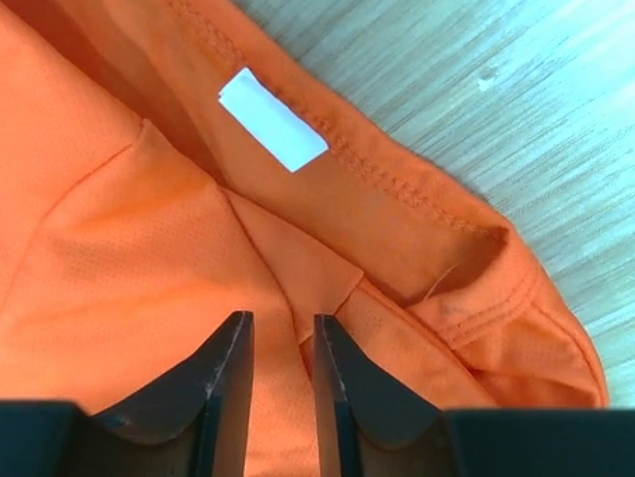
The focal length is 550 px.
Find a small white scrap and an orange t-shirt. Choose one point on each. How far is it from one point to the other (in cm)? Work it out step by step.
Small white scrap: at (293, 141), depth ≈ 14.2 cm
Orange t-shirt: at (59, 211), depth ≈ 16.0 cm
Offset across the image ≈ 7.0 cm
Depth offset = 16.0 - 14.2 = 1.8 cm
Straight-line distance = √(offset across the image² + depth offset²) = √(7.0² + 1.8²) = 7.2 cm
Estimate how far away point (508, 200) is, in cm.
13.9
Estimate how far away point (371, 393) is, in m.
0.089
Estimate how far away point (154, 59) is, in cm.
14.2
